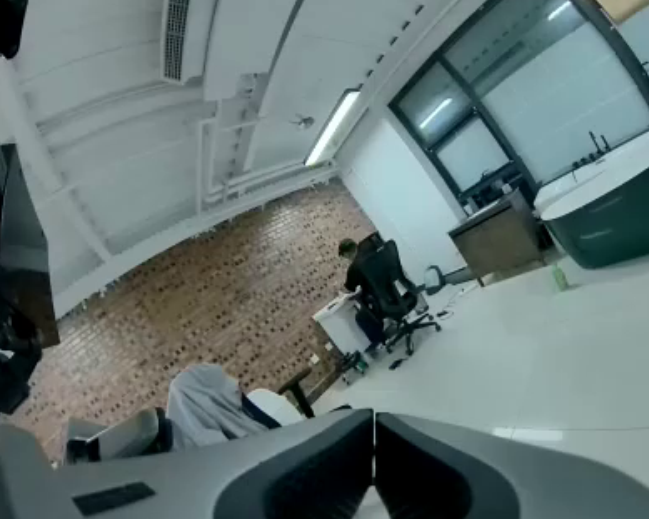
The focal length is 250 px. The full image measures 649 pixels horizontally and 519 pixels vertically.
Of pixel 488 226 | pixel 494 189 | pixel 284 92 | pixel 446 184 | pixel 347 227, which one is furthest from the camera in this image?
pixel 347 227

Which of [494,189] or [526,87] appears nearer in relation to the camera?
[526,87]

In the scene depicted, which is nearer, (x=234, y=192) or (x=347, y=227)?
(x=234, y=192)

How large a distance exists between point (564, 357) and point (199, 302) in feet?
10.309

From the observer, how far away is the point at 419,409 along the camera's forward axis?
1.359 metres

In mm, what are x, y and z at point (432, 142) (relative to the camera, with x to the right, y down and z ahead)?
(1330, -1543, 2931)

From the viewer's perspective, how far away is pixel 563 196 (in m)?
1.500

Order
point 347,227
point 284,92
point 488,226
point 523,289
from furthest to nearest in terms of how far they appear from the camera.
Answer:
point 347,227
point 284,92
point 488,226
point 523,289

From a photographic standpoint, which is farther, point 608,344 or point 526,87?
point 526,87

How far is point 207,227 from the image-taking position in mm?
2993

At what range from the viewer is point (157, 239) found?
272.1 centimetres

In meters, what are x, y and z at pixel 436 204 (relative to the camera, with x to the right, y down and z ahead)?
(1.413, -0.743, 3.029)

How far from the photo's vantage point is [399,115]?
3160 mm

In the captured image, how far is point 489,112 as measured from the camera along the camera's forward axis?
2.309 metres

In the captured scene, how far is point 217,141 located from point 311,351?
8.281ft

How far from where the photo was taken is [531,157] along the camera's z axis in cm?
216.1

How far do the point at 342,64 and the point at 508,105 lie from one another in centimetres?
183.6

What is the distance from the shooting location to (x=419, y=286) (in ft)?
12.858

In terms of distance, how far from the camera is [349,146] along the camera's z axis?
3689 mm

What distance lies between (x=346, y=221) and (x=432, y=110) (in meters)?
1.970

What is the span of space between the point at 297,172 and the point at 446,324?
2.952 metres

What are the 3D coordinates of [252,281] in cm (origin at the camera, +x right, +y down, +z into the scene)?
(-84.7, 24.5, 298.4)

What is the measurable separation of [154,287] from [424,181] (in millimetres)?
3371
